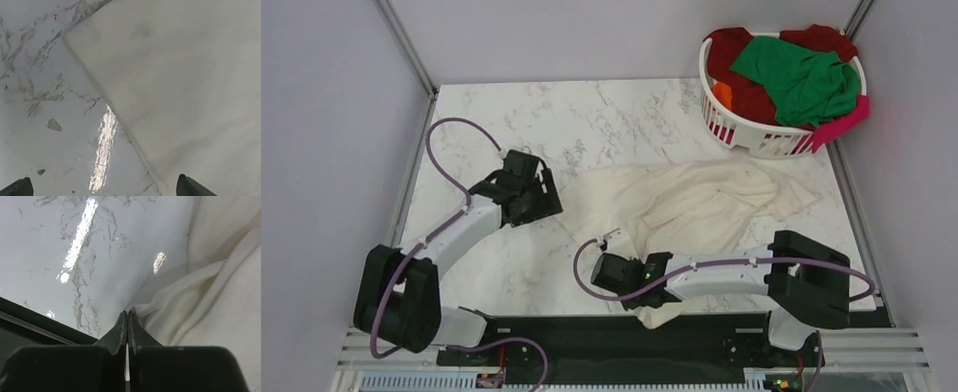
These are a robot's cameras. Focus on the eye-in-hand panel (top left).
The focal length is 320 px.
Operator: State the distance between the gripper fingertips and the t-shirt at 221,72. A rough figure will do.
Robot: 129 millimetres
